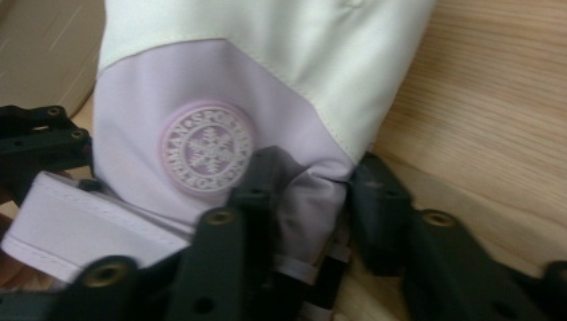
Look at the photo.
A string stretched from the point at x=75, y=19 to the point at x=463, y=107 would measure 10 inches.
The Euclidean distance from the point at x=273, y=249 to the point at x=170, y=129 measures 2 inches.
The distance separating the point at x=277, y=78 and the point at x=187, y=100 is roughly 1 inch.
The range from the camera to the point at x=75, y=19 is 8 inches.
Looking through the camera, the point at x=170, y=129 is about 4 inches away.
